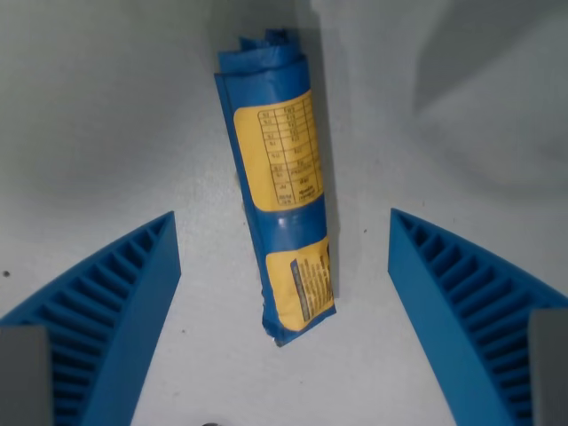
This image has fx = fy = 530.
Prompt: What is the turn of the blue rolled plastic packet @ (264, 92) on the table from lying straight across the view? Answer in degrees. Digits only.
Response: 82

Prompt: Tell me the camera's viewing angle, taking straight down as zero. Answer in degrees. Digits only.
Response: 26

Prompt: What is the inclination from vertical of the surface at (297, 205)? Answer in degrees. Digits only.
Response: 80

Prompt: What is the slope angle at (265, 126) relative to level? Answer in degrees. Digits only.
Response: 17

